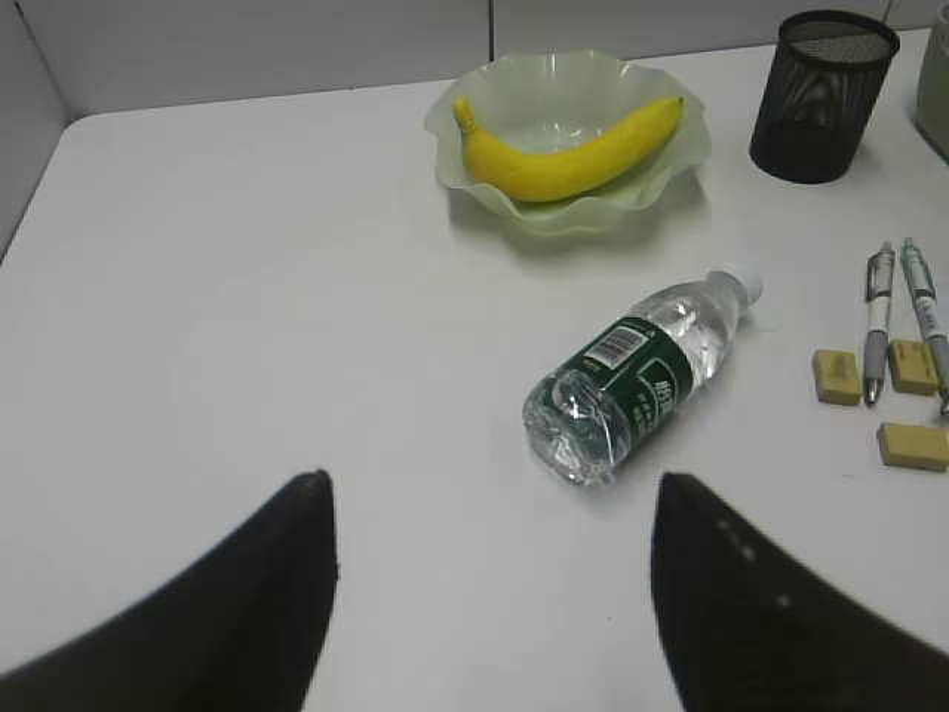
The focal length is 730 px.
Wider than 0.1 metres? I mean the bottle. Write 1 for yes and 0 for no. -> 0
